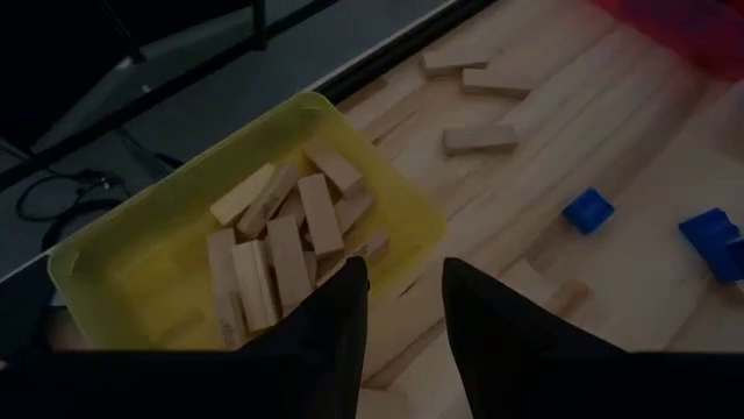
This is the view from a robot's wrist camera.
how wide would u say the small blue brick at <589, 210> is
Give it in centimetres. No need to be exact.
4cm.
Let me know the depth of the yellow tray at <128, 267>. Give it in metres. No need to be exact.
0.34m.
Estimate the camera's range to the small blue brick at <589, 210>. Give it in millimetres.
356mm.
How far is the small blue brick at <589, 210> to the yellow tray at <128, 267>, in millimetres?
431mm.
